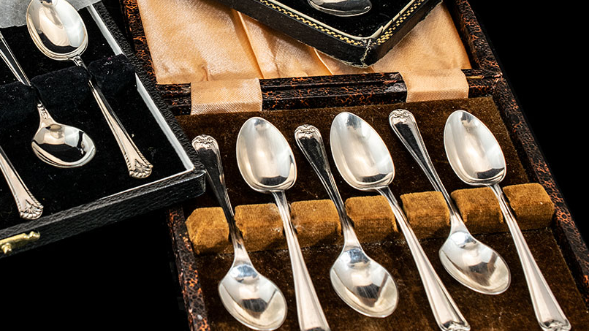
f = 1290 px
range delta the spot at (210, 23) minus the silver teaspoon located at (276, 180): 10 centimetres
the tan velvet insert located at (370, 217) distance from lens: 50 centimetres
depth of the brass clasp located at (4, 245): 49 centimetres
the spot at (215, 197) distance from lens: 52 centimetres
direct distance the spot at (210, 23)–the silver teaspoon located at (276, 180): 12 centimetres
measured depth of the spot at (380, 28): 57 centimetres
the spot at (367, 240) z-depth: 51 centimetres
